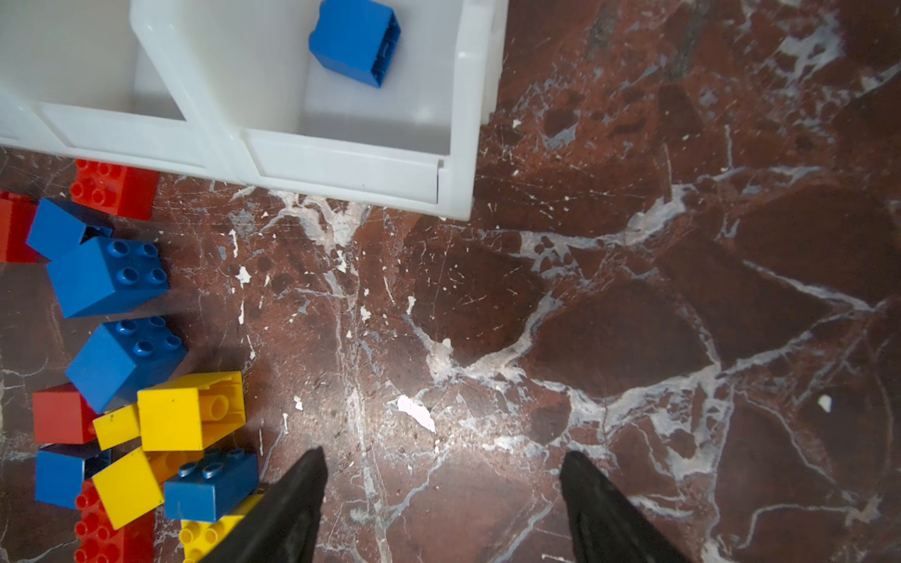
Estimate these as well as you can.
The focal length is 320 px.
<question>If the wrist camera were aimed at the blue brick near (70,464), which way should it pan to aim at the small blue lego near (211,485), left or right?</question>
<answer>Right.</answer>
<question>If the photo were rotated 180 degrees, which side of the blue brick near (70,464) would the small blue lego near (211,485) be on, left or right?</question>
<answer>Left.</answer>
